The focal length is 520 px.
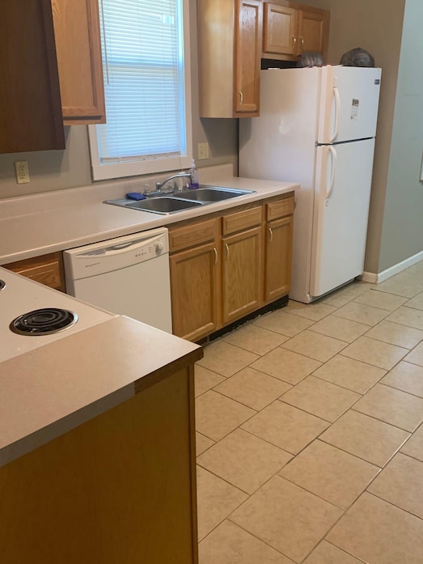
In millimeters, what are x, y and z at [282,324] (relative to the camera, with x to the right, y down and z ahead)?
(493, 297, 3570)

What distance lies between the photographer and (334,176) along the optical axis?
3.60 metres

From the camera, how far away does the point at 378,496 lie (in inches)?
79.4

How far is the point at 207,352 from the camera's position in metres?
3.20

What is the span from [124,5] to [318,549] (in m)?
2.92

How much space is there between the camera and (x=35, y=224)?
2511mm

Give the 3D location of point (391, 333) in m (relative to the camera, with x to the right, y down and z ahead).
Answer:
(1.20, 0.35, 3.43)

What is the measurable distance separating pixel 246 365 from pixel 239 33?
81.8 inches

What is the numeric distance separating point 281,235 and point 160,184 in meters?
0.92

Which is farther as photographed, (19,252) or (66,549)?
(19,252)

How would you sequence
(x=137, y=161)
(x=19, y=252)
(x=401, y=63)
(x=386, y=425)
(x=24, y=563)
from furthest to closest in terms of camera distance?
(x=401, y=63) > (x=137, y=161) > (x=386, y=425) > (x=19, y=252) > (x=24, y=563)

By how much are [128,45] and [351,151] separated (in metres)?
1.70

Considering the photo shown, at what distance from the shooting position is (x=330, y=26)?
4.10m

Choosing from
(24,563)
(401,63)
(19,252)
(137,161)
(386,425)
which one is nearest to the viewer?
(24,563)

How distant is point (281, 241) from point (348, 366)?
1051 mm

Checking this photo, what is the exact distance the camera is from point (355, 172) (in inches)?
151

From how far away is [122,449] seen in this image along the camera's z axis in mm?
1165

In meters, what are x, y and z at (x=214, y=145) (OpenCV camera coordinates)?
(0.02, -1.00, 3.80)

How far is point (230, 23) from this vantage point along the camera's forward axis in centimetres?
326

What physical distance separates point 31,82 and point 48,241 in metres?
1.46

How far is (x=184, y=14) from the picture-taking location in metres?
3.29

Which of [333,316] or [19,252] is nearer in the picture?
[19,252]

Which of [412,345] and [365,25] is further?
[365,25]
